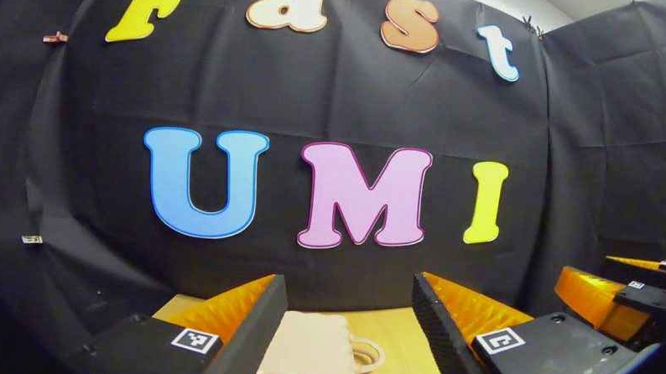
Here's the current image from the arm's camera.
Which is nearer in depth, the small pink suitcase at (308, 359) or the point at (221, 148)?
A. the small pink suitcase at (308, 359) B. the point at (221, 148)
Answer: A
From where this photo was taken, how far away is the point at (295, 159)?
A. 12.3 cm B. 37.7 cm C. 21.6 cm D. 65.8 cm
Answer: D
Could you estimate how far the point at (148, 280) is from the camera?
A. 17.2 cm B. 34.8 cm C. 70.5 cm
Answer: C
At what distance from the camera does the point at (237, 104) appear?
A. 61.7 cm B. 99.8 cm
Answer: A
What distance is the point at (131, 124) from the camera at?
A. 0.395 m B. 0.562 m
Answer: B
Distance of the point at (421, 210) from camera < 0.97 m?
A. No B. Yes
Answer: B
